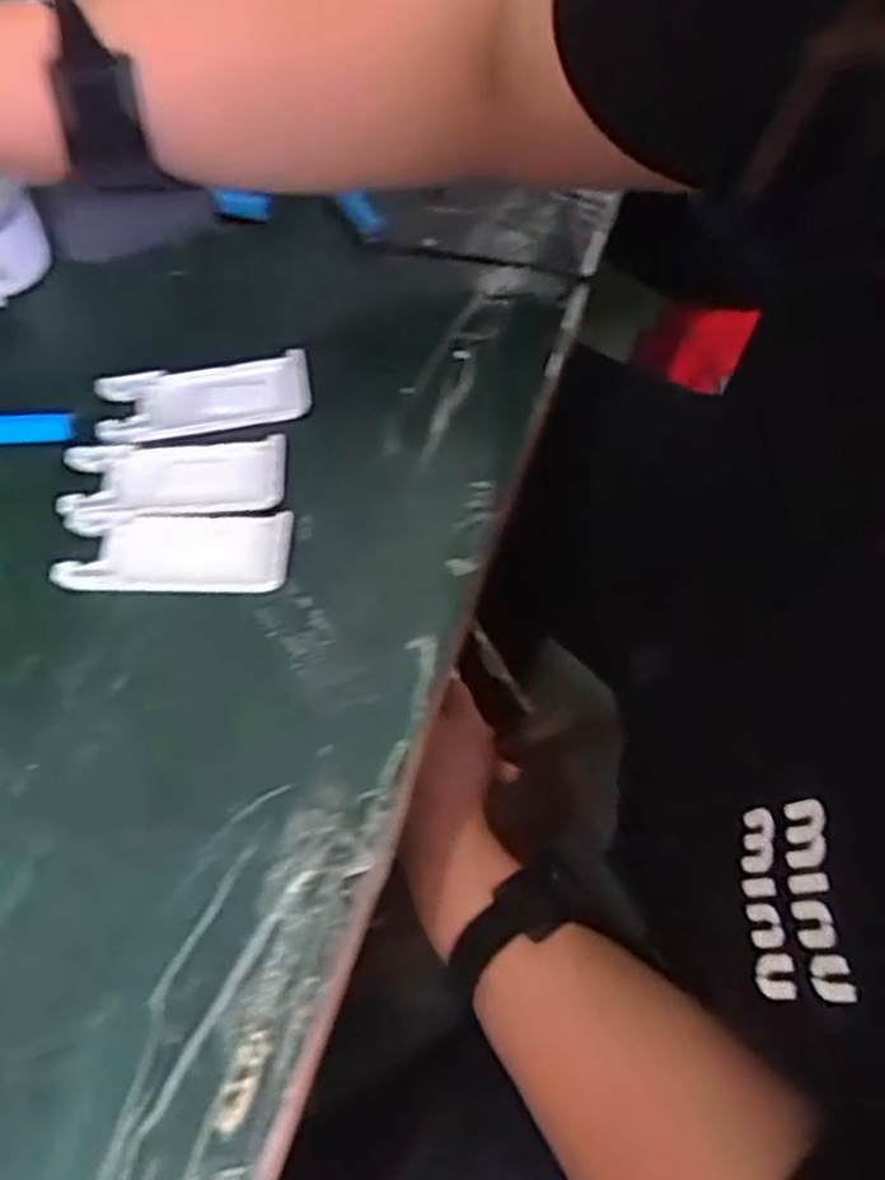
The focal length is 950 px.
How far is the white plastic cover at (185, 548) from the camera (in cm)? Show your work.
Edges: (51, 568), (289, 560)
Actual size: about 11.5 cm
Size in the image = sqrt((289 - 51)^2 + (568 - 560)^2) = 238 px
Depth = focal length * actual size / size in the image = 950 * 11.5 / 238 = 45.9 cm
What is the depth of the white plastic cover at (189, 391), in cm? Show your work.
Edges: (95, 425), (312, 394)
Actual size: about 11.6 cm
Size in the image = sqrt((312 - 95)^2 + (425 - 394)^2) = 219 px
Depth = focal length * actual size / size in the image = 950 * 11.6 / 219 = 50.3 cm
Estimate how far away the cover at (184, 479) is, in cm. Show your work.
Edges: (58, 499), (285, 484)
Actual size: about 11.5 cm
Size in the image = sqrt((285 - 58)^2 + (499 - 484)^2) = 227 px
Depth = focal length * actual size / size in the image = 950 * 11.5 / 227 = 48.1 cm
